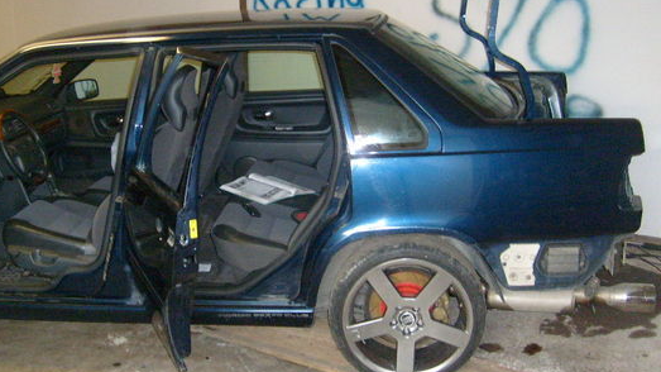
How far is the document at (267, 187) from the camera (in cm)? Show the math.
Edge pixels: (219, 187), (315, 193)
Real size ≈ 46.0 cm
Size in pixels = √((315 - 219)² + (193 - 187)²) = 96 px
Focal length ≈ 820 px
Distance from the camera = focal length · real size / size in pixels = 820 · 46.0 / 96 = 392.9 cm
